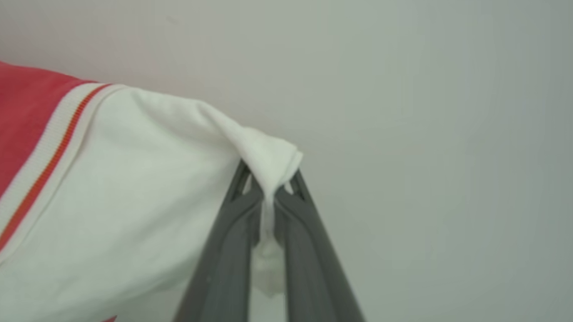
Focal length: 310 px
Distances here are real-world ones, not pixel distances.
Query: What's the as-the-crow-flies distance from the point at (x=149, y=75) to the point at (x=383, y=223)? Roughly is fine.
Result: 24 cm.
Query: Please report the distance between the lens and the point at (x=149, y=75). Roughly is fine.
Result: 27 cm.
Query: Find out if the point at (x=383, y=223) is farther than 30 cm from the camera
True or false?
Result: False.
Query: At what distance from the camera does the point at (x=110, y=58) appear? Roughly is fine.
Result: 26 cm.
